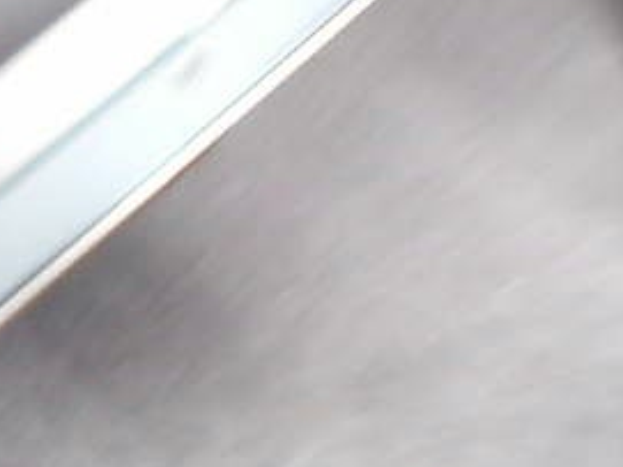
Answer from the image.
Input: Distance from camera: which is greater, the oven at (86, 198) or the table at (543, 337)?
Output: the table
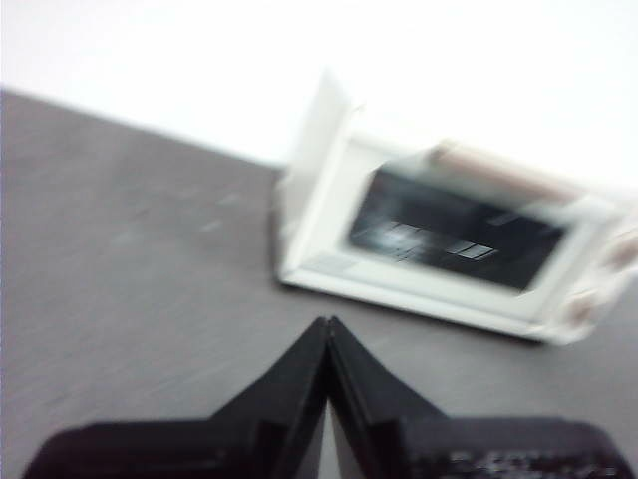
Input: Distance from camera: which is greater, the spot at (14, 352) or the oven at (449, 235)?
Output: the oven at (449, 235)
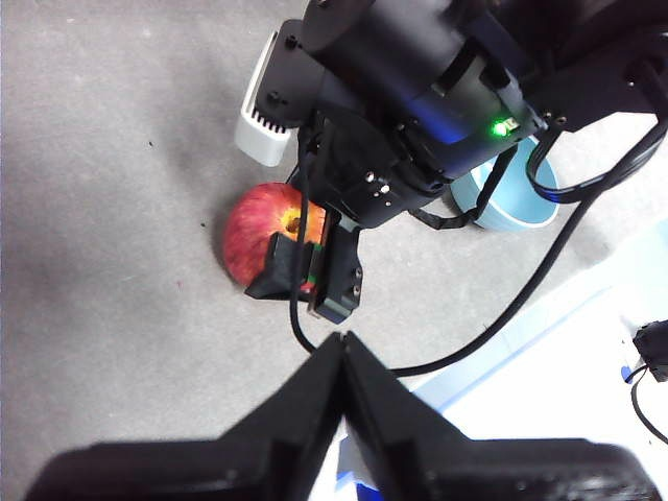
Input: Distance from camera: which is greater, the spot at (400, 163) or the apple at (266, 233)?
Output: the apple at (266, 233)
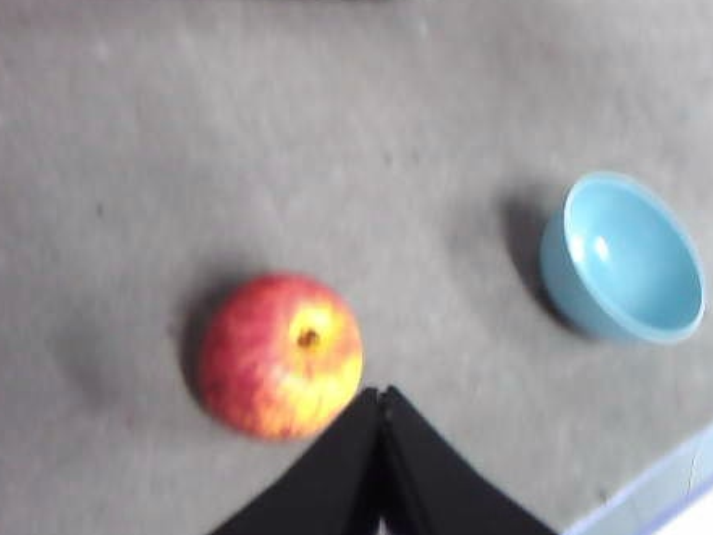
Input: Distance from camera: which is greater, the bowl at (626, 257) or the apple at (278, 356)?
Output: the bowl
